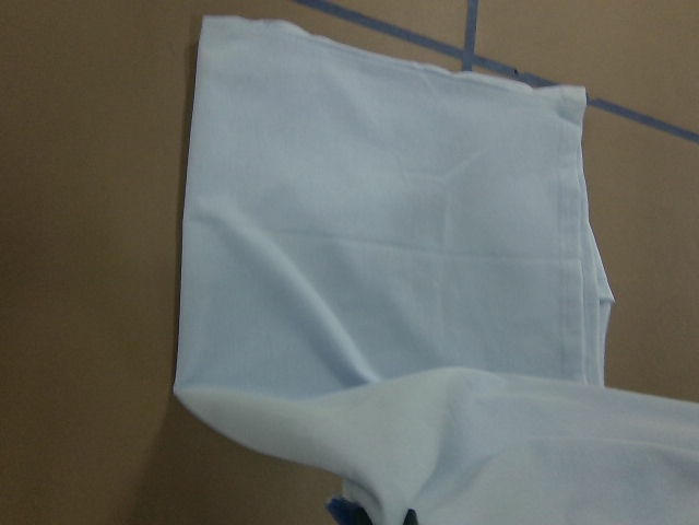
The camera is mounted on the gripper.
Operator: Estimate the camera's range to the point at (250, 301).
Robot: Approximately 343 millimeters
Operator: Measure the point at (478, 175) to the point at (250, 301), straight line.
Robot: Approximately 216 millimeters
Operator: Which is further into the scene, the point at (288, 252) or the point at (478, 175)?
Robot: The point at (478, 175)
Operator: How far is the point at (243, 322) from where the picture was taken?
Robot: Approximately 341 millimeters
